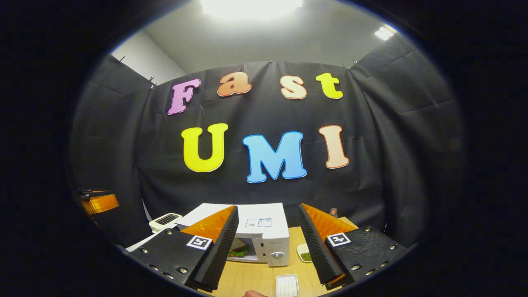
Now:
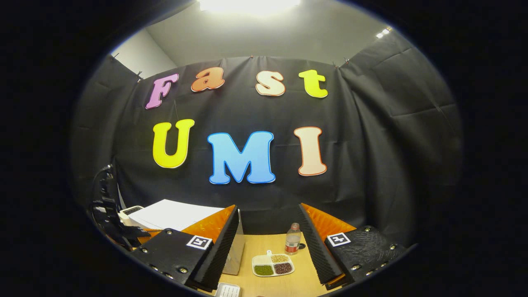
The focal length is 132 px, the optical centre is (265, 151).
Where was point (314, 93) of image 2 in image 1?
[331, 95]
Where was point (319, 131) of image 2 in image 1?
[340, 129]
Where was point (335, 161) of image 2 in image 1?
[355, 154]
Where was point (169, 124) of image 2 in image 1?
[200, 129]
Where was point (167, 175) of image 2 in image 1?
[201, 179]
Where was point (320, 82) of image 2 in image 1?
[335, 84]
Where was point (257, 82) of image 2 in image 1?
[282, 87]
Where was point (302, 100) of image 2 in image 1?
[322, 101]
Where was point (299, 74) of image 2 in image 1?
[316, 77]
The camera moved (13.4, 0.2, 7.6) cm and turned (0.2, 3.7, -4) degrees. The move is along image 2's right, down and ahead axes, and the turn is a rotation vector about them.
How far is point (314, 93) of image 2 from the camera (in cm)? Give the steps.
In image 1: (331, 95)
Lens distortion: too large to triangulate
Estimated depth ~ 72.2 cm
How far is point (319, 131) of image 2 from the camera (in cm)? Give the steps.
In image 1: (340, 129)
Lens distortion: too large to triangulate
Estimated depth ~ 70.0 cm
